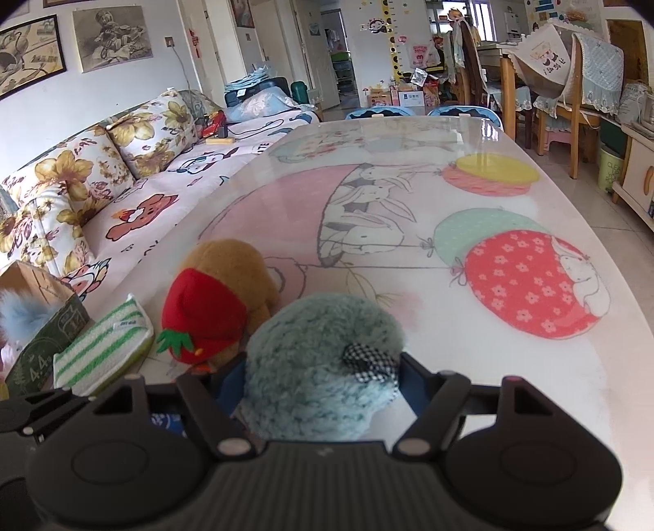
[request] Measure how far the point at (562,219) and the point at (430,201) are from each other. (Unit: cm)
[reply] 15.2
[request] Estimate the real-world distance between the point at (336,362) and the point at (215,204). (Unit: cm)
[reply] 39.1
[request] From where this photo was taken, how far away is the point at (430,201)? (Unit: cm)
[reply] 31.0
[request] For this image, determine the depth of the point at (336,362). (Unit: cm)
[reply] 10.8
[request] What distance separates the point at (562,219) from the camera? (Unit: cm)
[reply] 24.3
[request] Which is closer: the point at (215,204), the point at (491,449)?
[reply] point at (491,449)
